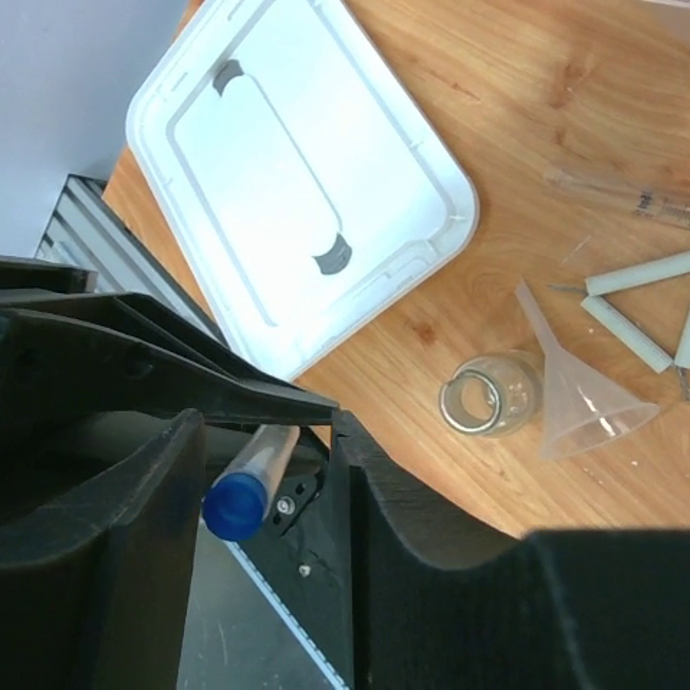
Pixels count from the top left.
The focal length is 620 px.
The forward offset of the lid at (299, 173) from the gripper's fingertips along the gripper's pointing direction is 31.1 centimetres.
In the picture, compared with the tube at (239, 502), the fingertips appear higher.
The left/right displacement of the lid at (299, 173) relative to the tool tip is 1.1 centimetres to the right.
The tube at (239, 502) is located 2.6 centimetres from the end effector's fingertips.
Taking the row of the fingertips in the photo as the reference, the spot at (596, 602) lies below it.
